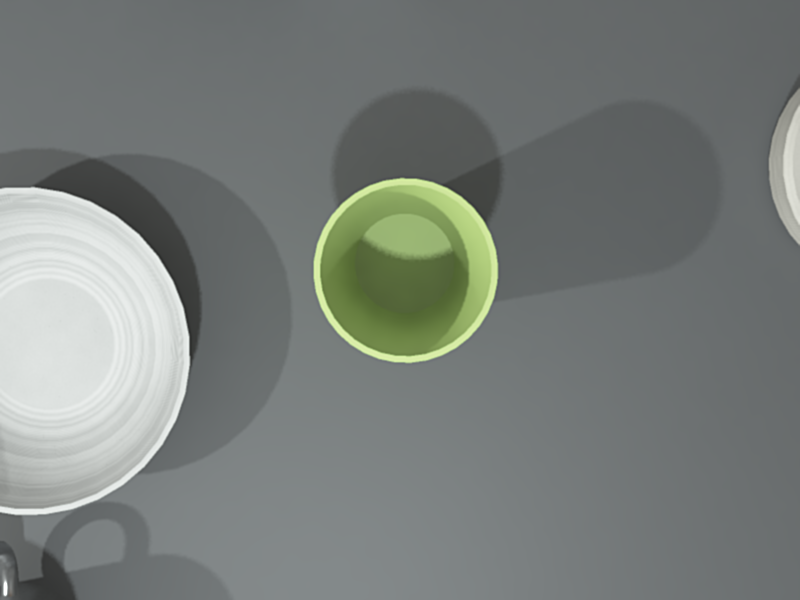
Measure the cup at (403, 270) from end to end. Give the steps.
Actual size ≈ 9.0 cm
Endpoints: (314, 270), (497, 270)
Size in pixels = 497 − 314 = 183 px
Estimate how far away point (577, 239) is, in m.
0.725
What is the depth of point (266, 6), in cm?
71.6
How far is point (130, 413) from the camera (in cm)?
71.5
